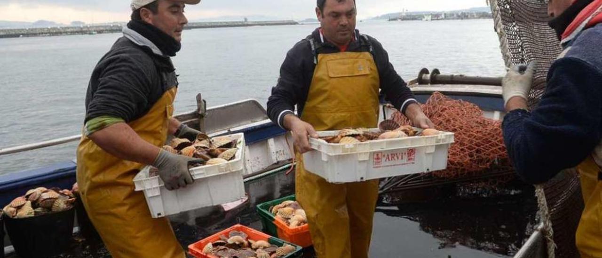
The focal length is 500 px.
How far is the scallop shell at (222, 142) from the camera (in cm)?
323.4
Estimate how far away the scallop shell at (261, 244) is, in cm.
414.1
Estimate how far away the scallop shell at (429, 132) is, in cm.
302.1
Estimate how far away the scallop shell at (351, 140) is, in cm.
285.9
